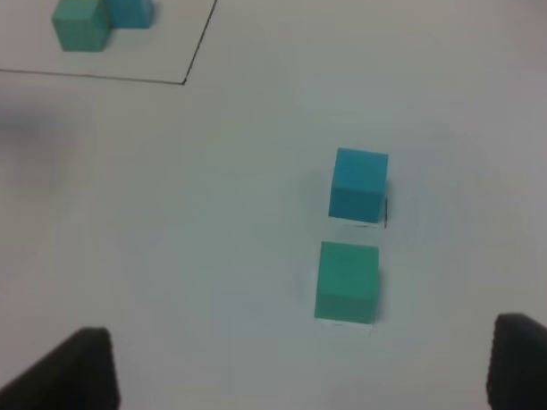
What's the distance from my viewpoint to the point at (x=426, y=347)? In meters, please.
It's 0.369 meters away.
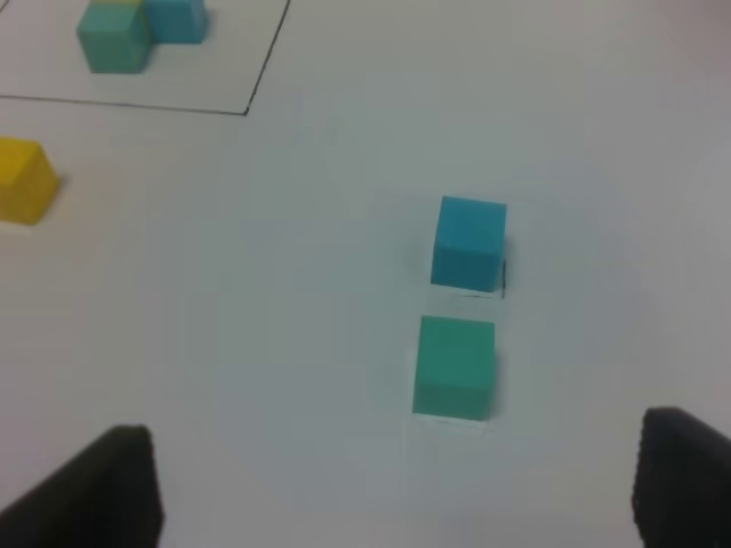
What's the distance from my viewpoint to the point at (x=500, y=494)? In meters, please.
It's 0.357 meters away.
